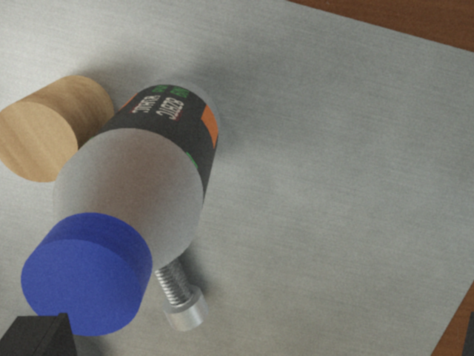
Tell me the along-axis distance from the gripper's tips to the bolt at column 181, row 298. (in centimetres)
About 13.5 centimetres along the axis.
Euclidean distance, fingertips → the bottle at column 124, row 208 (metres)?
Approximately 0.054 metres.
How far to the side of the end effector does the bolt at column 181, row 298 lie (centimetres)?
Maybe 4.7 centimetres to the left.
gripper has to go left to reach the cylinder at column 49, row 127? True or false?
true
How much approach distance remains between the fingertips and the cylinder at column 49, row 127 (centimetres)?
9.9 centimetres along the approach axis.
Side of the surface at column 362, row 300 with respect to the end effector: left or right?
The surface at column 362, row 300? right.
